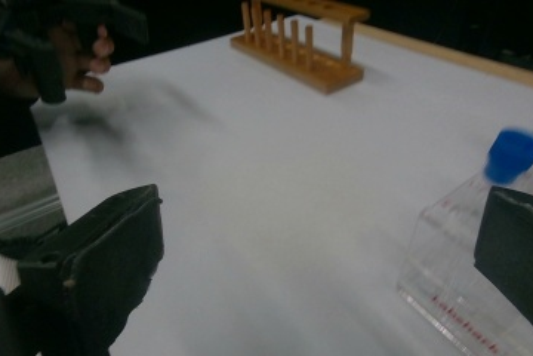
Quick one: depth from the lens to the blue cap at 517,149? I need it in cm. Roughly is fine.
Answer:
12cm
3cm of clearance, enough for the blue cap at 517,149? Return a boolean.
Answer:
true
